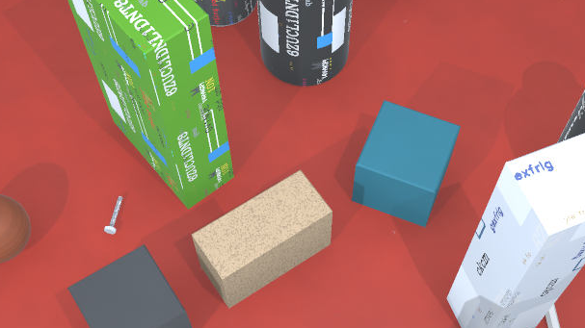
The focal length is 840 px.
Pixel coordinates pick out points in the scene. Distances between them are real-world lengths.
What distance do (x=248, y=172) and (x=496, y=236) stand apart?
0.681 feet

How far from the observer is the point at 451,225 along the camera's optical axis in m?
0.545

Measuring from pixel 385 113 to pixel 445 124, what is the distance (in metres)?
0.038

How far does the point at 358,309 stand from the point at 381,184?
0.258ft

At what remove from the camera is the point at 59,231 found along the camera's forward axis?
1.793ft

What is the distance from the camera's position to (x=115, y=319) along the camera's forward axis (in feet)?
1.532

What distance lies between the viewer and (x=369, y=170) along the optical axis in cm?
50.9

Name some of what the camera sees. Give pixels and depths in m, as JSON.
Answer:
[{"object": "cube", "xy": [404, 163], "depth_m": 0.509}]

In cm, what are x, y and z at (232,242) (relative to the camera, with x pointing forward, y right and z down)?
(48.5, -3.4, 4.5)

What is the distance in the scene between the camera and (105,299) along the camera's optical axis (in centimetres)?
47.3

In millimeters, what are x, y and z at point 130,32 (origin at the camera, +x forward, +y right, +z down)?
(409, -77, -63)

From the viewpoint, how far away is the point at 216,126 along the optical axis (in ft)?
1.635

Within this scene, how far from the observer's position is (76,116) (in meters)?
0.588

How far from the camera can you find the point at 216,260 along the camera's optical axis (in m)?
0.480

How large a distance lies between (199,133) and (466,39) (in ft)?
0.766
